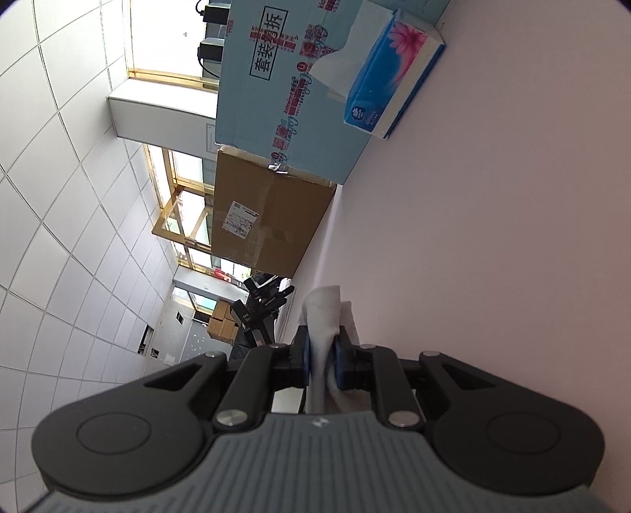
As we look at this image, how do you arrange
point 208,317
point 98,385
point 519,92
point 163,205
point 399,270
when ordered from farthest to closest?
point 208,317, point 163,205, point 98,385, point 399,270, point 519,92

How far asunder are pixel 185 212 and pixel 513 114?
412.8 centimetres

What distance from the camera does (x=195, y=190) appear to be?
3393mm

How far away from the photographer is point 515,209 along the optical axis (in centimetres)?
10.4

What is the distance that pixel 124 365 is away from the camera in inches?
135.06

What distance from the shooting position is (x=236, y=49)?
35.3 centimetres

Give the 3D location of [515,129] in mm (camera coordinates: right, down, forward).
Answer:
(98, -66, 110)

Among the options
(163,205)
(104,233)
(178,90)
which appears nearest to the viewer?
(178,90)

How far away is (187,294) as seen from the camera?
5.149m

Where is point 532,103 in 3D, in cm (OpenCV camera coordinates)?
(10.4, -7.7, 9.8)

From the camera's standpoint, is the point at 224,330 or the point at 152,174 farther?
the point at 224,330

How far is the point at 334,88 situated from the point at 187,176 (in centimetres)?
351.1

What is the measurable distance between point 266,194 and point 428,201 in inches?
20.81

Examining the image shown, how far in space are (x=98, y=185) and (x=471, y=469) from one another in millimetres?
3004

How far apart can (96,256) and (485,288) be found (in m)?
3.258

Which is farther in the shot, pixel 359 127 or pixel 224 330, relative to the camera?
pixel 224 330

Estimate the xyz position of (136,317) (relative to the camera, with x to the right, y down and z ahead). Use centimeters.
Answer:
(-269.2, 81.6, 370.3)

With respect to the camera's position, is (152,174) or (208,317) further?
(208,317)

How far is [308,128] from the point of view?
46.7 centimetres

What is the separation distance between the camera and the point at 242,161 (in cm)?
60.1

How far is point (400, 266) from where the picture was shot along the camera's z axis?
0.677ft

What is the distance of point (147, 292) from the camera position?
3.912 meters

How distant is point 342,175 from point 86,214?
8.658ft
